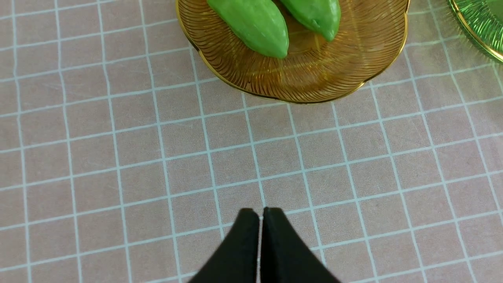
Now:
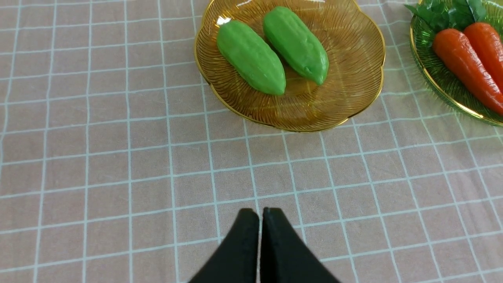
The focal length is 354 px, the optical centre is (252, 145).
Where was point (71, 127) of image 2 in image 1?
[47, 109]
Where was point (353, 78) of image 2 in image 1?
[370, 27]
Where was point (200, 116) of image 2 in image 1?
[191, 87]
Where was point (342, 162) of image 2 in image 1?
[357, 132]
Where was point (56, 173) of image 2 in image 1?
[36, 163]
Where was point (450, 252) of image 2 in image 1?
[478, 229]
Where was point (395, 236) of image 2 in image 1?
[416, 214]
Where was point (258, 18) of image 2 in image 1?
out of view
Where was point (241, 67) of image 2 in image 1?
[234, 24]
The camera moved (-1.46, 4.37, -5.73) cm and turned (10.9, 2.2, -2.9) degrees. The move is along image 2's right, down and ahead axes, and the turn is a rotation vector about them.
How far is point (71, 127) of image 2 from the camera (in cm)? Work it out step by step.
Same point in image 1: (47, 109)
Lens distortion: small
Without the rotation = (47, 109) rotated by (-10.9, -2.2, 2.9) degrees = (30, 166)
Disparity in x = 30 - 71 = -41 px
Pixels from centre = 30 - 252 = -222 px
Depth = (focal length * move right - pixels from centre * move ahead) / disparity = (354 * (-1.46) - (-222) * (-5.73)) / (-41) = (-516.84 - 1272.06) / (-41) = -1788.9 / (-41) = 43.6 cm
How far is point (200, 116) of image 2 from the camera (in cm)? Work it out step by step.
Same point in image 1: (191, 87)
Lens distortion: small
Without the rotation = (191, 87) rotated by (-10.9, -2.2, 2.9) degrees = (179, 151)
Disparity in y = 151 - 116 = 35 px
Pixels from centre = 151 - 145 = 6 px
Depth = (focal length * move down - pixels from centre * move ahead) / disparity = (354 * 4.37 - 6 * (-5.73)) / 35 = (1546.98 - (-34.38)) / 35 = 1581.36 / 35 = 45.2 cm
